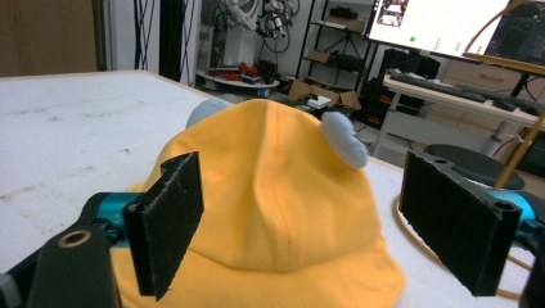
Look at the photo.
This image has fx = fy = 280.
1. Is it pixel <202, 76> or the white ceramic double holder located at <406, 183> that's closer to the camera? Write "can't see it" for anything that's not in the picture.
can't see it
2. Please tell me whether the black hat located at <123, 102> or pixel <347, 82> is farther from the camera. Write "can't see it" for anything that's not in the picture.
can't see it
